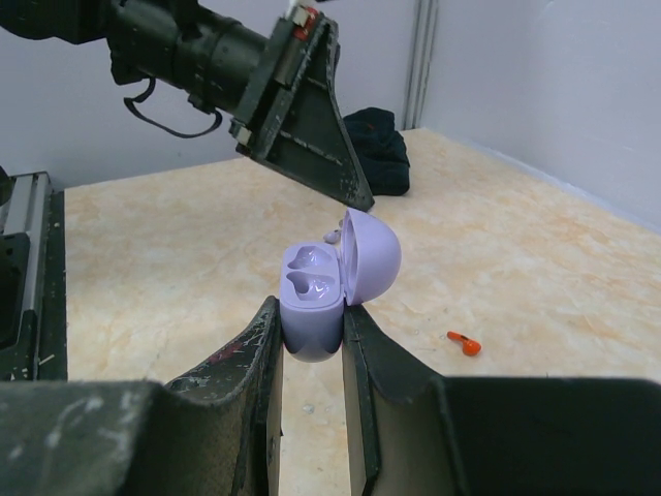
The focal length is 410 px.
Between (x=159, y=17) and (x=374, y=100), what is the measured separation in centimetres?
68.0

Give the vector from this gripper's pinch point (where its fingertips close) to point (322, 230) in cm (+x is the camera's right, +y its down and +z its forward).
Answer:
(-0.6, -4.7, 38.1)

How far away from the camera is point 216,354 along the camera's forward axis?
0.310 ft

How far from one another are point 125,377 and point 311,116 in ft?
0.849

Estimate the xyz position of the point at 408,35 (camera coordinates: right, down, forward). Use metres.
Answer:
(0.162, -0.448, 0.834)

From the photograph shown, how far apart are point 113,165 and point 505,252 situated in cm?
64.2

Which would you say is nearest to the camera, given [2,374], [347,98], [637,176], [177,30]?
[177,30]

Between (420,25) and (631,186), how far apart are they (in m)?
0.510

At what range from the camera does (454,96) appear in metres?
0.835

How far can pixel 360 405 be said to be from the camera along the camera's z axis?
89 millimetres

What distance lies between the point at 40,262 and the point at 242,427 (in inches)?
20.28

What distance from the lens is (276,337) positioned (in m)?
0.113

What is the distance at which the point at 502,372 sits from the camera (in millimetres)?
346

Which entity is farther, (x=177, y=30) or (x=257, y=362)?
(x=177, y=30)

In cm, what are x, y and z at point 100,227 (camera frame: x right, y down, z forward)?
(-29.9, -3.1, 52.3)

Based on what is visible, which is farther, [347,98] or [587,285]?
[347,98]

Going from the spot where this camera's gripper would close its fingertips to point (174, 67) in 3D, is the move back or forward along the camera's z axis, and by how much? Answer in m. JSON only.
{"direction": "forward", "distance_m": 0.112}

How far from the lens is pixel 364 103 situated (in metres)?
0.870

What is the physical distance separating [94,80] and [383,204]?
19.13 inches

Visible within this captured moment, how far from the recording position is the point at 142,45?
258 mm

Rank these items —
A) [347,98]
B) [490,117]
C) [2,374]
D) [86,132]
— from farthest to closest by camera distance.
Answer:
[347,98] → [490,117] → [86,132] → [2,374]

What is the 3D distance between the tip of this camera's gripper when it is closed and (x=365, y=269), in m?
0.035

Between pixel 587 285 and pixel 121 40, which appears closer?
pixel 121 40

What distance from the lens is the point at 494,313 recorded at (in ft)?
1.335

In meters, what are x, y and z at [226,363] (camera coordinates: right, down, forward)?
(-0.023, 0.024, 0.088)

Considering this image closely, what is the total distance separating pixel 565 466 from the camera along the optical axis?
0.030m

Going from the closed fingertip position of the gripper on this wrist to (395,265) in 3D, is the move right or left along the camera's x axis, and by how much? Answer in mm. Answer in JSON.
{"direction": "right", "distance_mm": 24}
